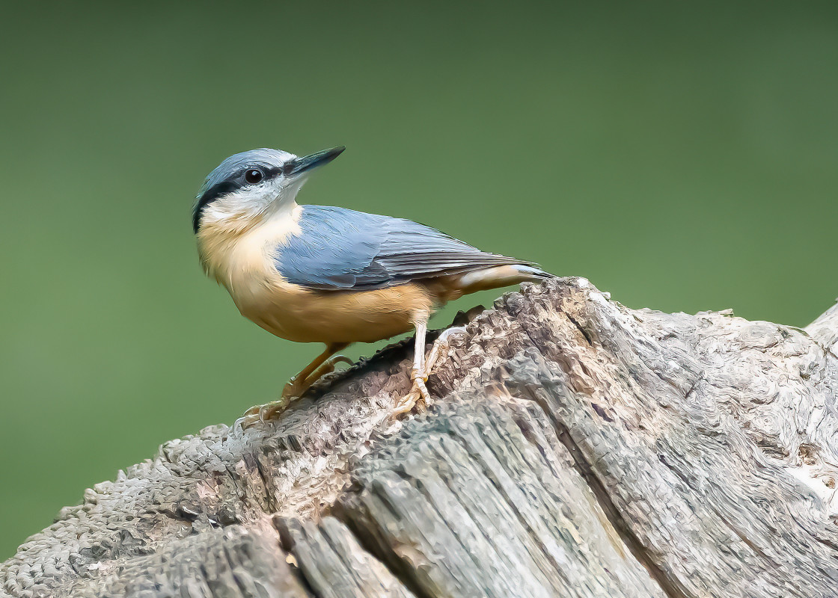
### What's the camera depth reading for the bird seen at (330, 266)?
28.3 cm

